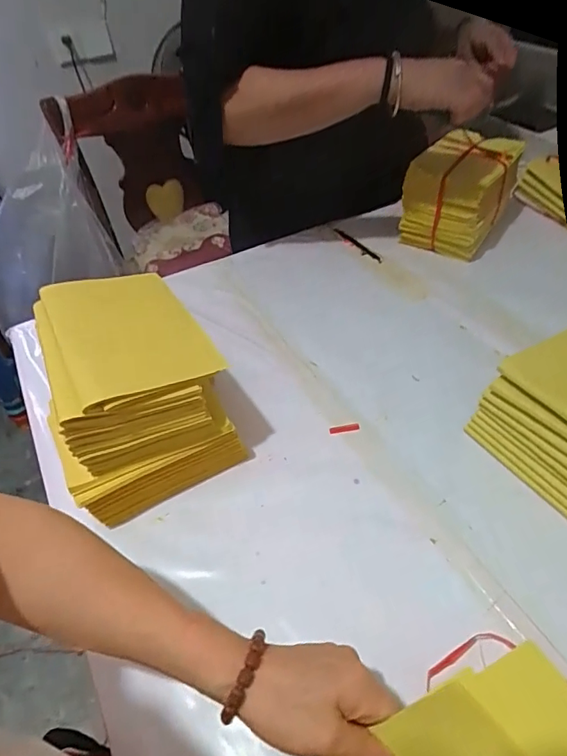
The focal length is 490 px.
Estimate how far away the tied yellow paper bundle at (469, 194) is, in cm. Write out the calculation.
Opposite edges: (473, 131), (441, 254)
Real span ≈ 19.9 cm
Span in the image = sqrt((473 - 441)^2 + (254 - 131)^2) = 127 px
Distance from the camera = focal length * real span / span in the image = 490 * 19.9 / 127 = 76.8 cm
